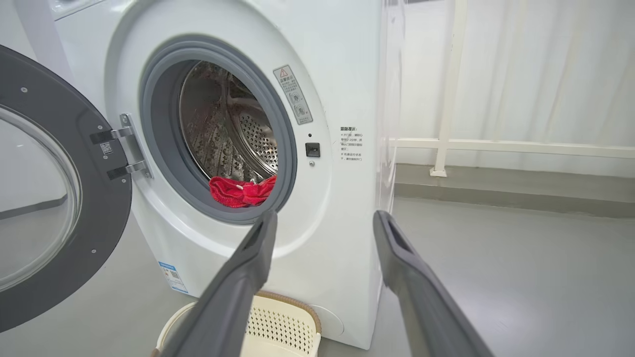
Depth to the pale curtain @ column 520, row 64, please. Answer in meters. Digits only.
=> 0.867
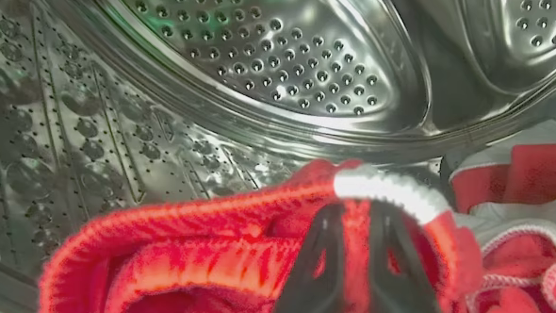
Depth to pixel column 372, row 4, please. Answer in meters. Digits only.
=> 0.340
